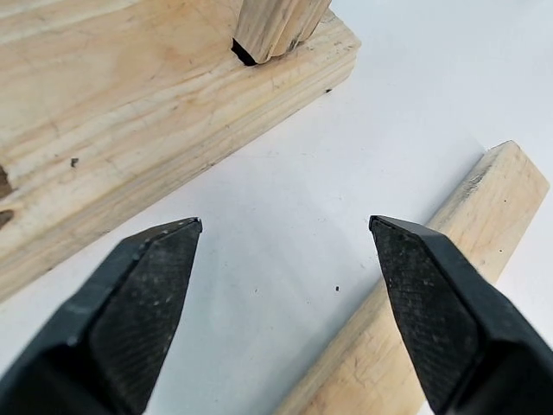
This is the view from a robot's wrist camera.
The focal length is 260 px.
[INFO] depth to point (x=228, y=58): 5.1in
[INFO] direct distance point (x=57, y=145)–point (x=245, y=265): 3.5in
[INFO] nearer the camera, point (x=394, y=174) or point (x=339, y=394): Point (x=339, y=394)
